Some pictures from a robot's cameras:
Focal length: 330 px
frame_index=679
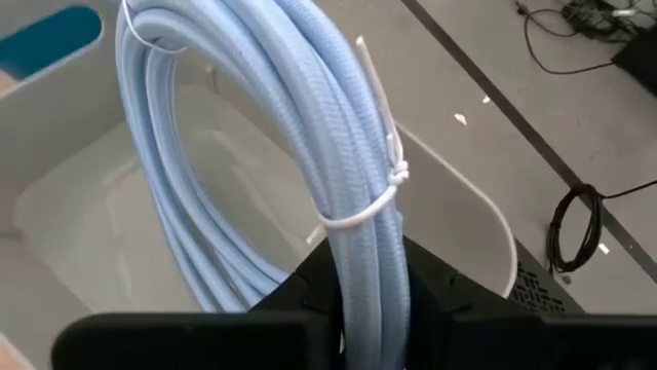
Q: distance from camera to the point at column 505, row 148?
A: 128.6cm
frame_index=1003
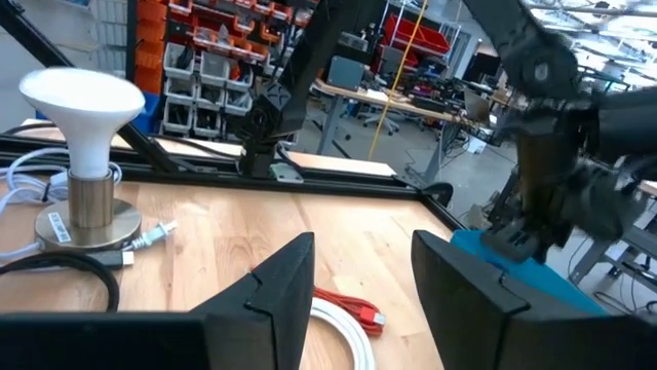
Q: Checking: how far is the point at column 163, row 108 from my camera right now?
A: 205.9cm
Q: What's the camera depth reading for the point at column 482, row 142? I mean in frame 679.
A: 127.7cm
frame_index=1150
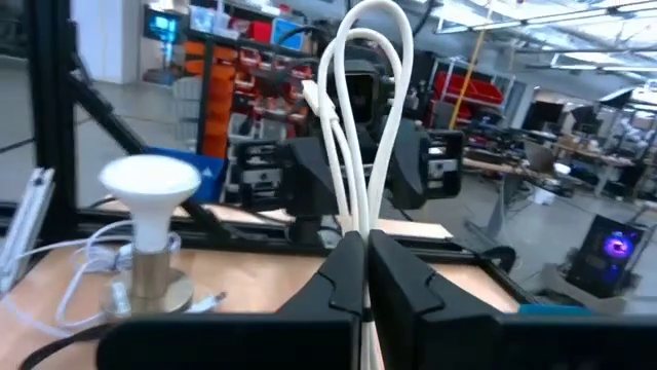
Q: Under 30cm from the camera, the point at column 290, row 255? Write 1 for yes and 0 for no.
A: 0
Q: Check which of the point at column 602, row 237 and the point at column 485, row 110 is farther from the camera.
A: The point at column 485, row 110
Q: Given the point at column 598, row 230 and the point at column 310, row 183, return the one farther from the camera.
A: The point at column 598, row 230
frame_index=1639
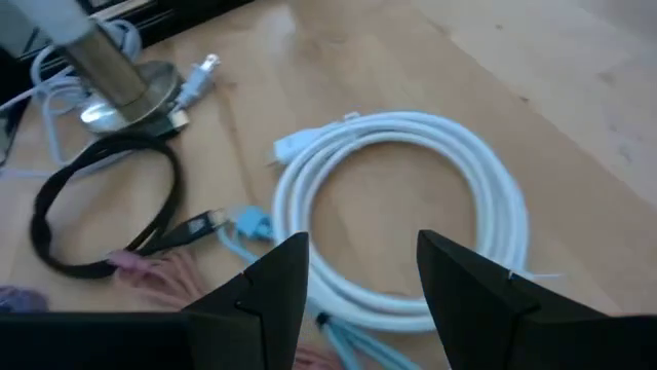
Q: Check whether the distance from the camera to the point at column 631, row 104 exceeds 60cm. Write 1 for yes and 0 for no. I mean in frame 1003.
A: 0
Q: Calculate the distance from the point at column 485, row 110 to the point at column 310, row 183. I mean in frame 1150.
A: 436.8cm
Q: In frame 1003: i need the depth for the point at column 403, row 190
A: 72.4cm
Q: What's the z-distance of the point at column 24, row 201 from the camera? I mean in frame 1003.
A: 38.6cm
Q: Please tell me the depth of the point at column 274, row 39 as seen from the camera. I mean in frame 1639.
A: 33.8cm
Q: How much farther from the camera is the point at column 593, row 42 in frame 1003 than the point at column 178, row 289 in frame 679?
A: 399.9cm
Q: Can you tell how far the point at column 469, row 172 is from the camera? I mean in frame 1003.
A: 389.7cm
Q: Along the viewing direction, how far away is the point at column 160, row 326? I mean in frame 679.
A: 3.5cm
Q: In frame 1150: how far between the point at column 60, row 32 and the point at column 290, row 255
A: 43.3cm
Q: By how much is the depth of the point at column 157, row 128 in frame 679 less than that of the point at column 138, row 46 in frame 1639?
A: 21.1cm
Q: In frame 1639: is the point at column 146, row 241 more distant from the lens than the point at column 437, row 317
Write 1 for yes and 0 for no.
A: 1
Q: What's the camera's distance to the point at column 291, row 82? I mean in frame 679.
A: 6.5cm
